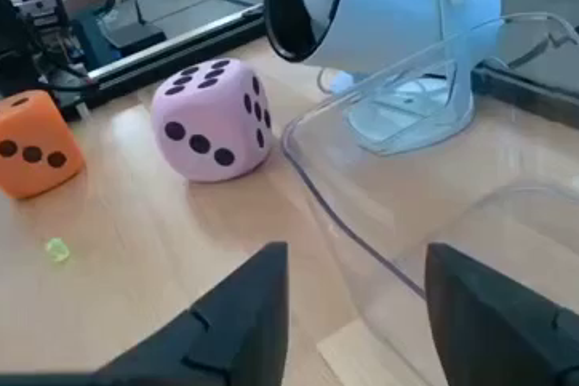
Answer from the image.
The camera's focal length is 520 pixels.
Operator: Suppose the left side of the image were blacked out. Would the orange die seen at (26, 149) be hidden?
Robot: yes
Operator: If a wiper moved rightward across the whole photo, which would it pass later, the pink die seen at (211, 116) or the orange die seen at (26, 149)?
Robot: the pink die
